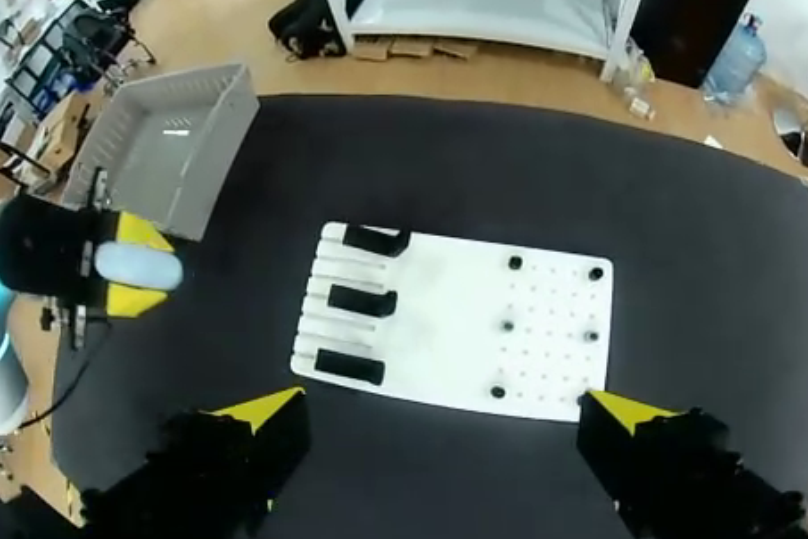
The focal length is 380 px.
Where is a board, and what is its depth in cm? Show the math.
Location: (532, 331)
Edge pixels: (443, 406), (465, 240)
Size in pixels = √((465 − 443)² + (406 − 240)²) = 167 px
True size ≈ 15.8 cm
Distance = focal length × true size / size in pixels = 380 × 15.8 / 167 = 36.0 cm
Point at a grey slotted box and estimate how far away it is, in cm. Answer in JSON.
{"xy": [173, 143], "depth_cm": 45.1}
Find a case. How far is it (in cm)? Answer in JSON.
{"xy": [140, 266], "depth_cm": 14.6}
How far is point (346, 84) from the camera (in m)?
1.398
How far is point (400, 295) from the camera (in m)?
0.352
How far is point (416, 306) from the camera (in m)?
0.348
